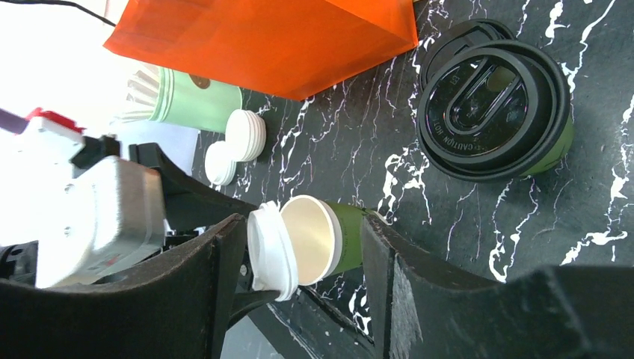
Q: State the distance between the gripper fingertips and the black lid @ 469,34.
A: 24.5 cm from the fingertips.
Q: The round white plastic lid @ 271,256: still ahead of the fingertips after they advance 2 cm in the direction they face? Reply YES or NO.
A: YES.
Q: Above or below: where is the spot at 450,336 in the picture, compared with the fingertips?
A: In the picture, the spot at 450,336 is below the fingertips.
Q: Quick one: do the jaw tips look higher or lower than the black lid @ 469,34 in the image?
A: In the image, the jaw tips appear lower than the black lid @ 469,34.
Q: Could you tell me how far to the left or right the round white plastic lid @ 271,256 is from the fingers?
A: Close to 2.7 cm to the left.
